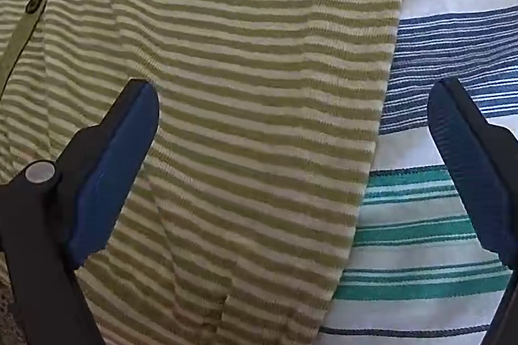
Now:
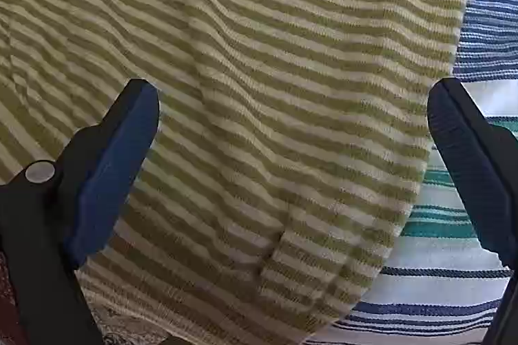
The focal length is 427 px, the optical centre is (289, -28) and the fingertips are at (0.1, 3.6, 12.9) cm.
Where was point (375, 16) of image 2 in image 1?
[296, 86]
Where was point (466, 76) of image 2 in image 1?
[398, 126]
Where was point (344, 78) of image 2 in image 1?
[271, 152]
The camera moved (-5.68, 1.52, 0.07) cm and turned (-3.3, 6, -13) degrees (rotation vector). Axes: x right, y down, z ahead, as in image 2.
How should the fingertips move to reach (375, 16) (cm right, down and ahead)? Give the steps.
In image 1: (296, 86)
Lens distortion: small
With the camera's turn undone = (296, 86) rotated by (3.3, -6, 13) degrees = (229, 55)
Shift in x = 229 - 375 = -146 px
Pixels from centre = 229 - 289 = -60 px
Depth = (focal length * move right - pixels from centre * move ahead) / shift = (427 * (-5.68) - (-60) * 0.07) / (-146) = (-2425.36 - (-4.2)) / (-146) = -2421.16 / (-146) = 16.6 cm
Right of the camera = (x - centre x) * depth / focal length = (375 - 289) * 16.6 / 427 = 3.3 cm
Down from the camera = (y - centre y) * depth / focal length = (16 - (-28)) * 16.6 / 427 = 1.7 cm
From the fingertips = (right, down, depth) - fingertips = (3.3, 1.7, 16.6) - (0.1, 3.6, 12.9) = (3.2, -1.9, 3.7) cm
Between the fingers? no
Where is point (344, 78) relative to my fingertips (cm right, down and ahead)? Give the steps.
In image 1: (271, 152)
Lens distortion: significant, but it mostly cancels in the depth
With the camera's turn undone = (271, 152) rotated by (3.3, -6, 13) degrees = (190, 113)
Shift in x = 190 - 344 = -154 px
Pixels from centre = 190 - 289 = -99 px
Depth = (focal length * move right - pixels from centre * move ahead) / shift = (427 * (-5.68) - (-99) * 0.07) / (-154) = (-2425.36 - (-6.93)) / (-154) = -2418.43 / (-154) = 15.7 cm
Right of the camera = (x - centre x) * depth / focal length = (344 - 289) * 15.7 / 427 = 2.0 cm
Down from the camera = (y - centre y) * depth / focal length = (78 - (-28)) * 15.7 / 427 = 3.9 cm
From the fingertips = (right, down, depth) - fingertips = (2.0, 3.9, 15.7) - (0.1, 3.6, 12.9) = (1.9, 0.3, 2.8) cm
Between the fingers? no
